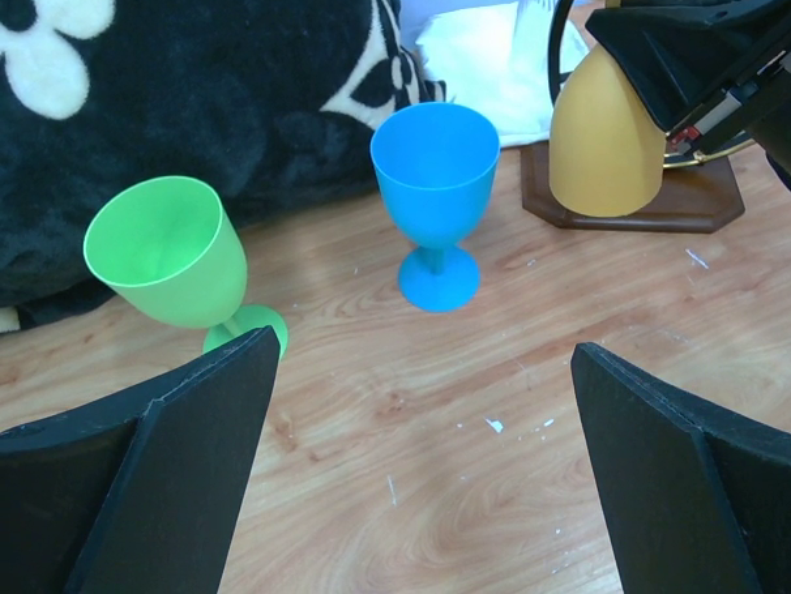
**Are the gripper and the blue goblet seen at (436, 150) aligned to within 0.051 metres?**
no

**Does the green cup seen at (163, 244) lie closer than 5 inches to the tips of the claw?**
no

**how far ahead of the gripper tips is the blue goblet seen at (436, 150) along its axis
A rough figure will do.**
24 centimetres

